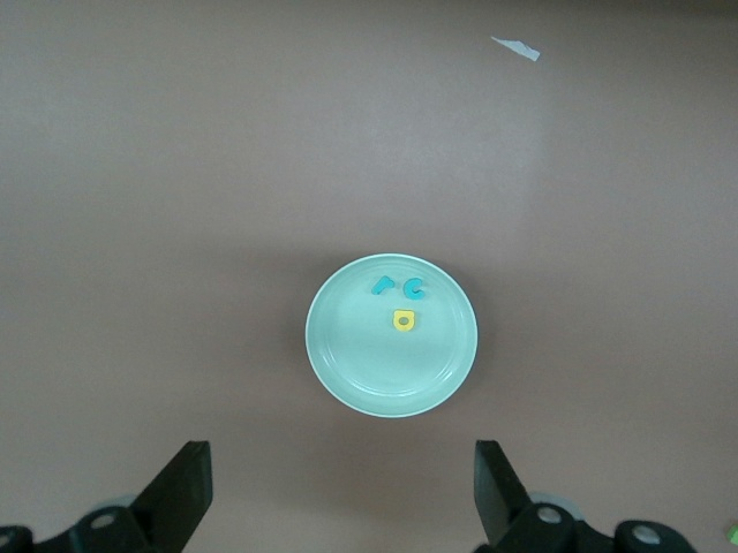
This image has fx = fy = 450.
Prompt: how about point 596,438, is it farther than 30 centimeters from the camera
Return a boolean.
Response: true

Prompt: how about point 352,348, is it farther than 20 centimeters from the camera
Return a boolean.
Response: true

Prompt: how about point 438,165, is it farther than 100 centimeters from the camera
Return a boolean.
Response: false

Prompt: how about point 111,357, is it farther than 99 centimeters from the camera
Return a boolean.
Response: false

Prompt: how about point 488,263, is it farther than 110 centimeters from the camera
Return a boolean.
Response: false

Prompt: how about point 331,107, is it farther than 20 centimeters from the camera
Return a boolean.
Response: true

